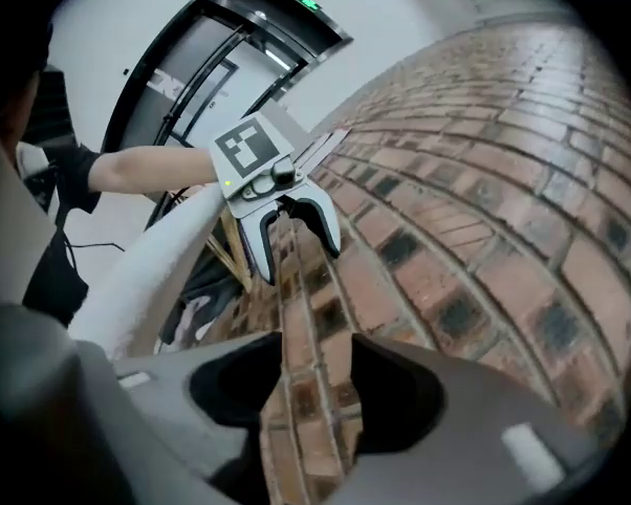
Query: How far does the camera sit from the point at column 392, row 221?
A. 21 cm
B. 11 cm
C. 41 cm
D. 5 cm
Result: A
Query: How far into the scene is the point at column 310, row 355, counting from the camera?
A. 9 cm
B. 18 cm
Result: B
Query: For the log: distance between the point at column 392, row 221 and the point at column 426, row 238? Round it.
Result: 6 cm.
Query: Tell me if the point at column 447, row 258 is nearer to the camera than 9 cm.
A. No
B. Yes
Result: A
Query: the depth at the point at column 284, row 386?
A. 33 cm
B. 62 cm
C. 18 cm
Result: C
Query: In this picture, how far from the camera is the point at column 426, row 238?
A. 9 cm
B. 52 cm
C. 16 cm
D. 29 cm
Result: C
Query: Work out how far the point at column 346, row 311 is from the camera's viewpoint.
A. 19 cm
B. 39 cm
Result: A
